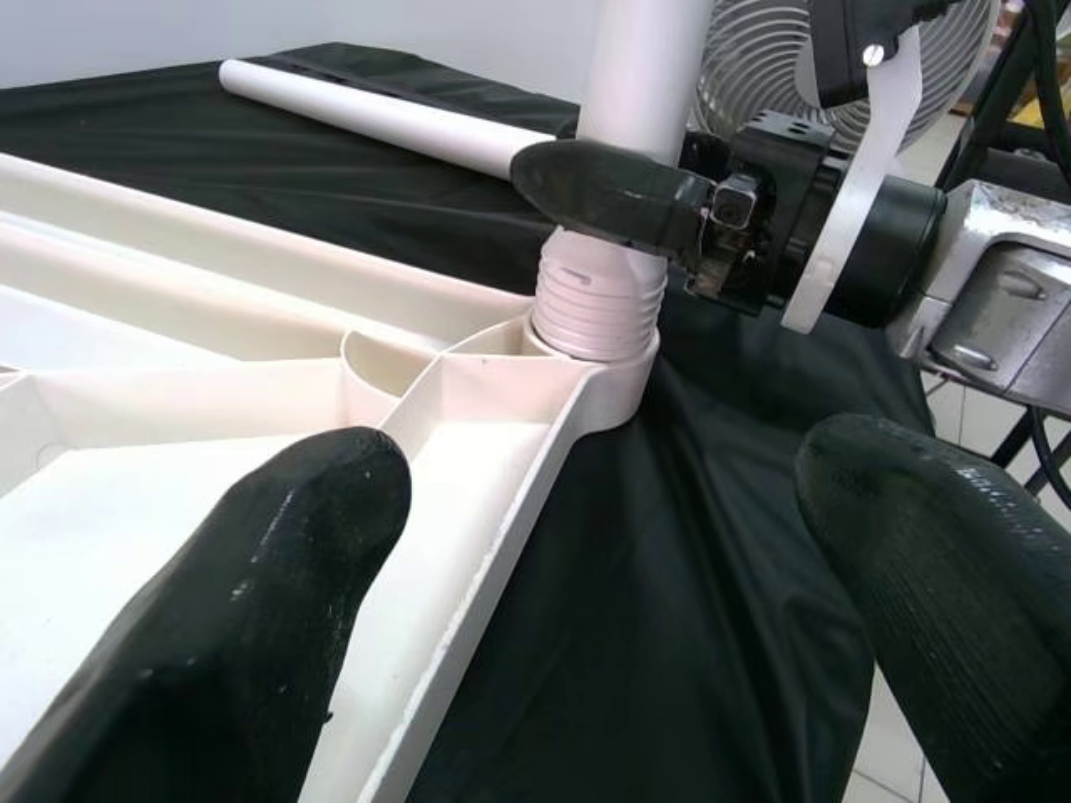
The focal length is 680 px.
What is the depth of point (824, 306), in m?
0.212
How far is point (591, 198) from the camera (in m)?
0.217
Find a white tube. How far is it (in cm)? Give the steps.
Position in the image: (474, 143)
Edge pixels: (378, 138), (388, 98)
Span in pixels = √((388 - 378)² + (138 - 98)²) = 41 px
Physical span ≈ 2.8 cm
Distance = focal length × physical span / span in pixels = 680 × 2.8 / 41 = 46.4 cm
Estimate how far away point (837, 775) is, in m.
0.181
